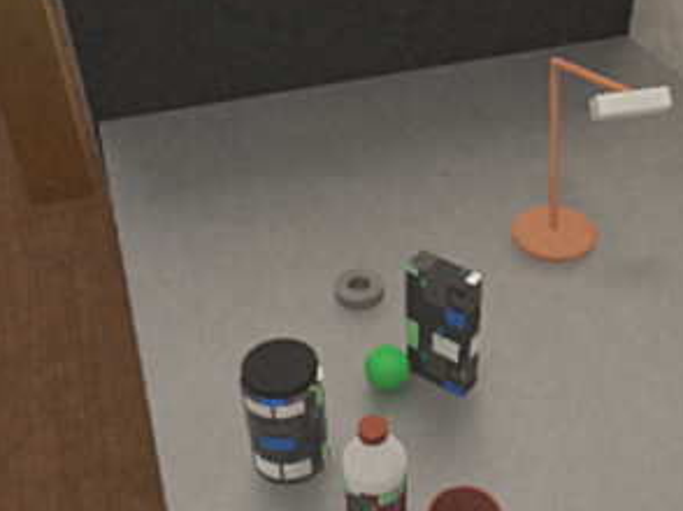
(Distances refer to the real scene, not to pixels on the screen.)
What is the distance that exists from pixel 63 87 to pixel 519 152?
4.949 feet

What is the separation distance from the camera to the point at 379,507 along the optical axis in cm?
92.4

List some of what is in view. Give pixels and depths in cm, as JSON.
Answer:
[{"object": "ball", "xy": [386, 368], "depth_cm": 111.3}, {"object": "bottle", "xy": [375, 486], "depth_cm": 90.3}]

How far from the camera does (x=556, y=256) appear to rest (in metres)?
1.317

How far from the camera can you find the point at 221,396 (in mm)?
1161

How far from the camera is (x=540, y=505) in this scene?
0.999 m

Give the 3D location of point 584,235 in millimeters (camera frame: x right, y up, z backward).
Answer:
(365, 30, -1346)

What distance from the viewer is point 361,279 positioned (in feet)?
4.270

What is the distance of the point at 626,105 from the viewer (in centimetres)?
102.8

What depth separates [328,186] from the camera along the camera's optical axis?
1.515 meters

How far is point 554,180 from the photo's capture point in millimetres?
1328

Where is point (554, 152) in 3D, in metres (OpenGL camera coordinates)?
(0.310, 0.151, -1.309)
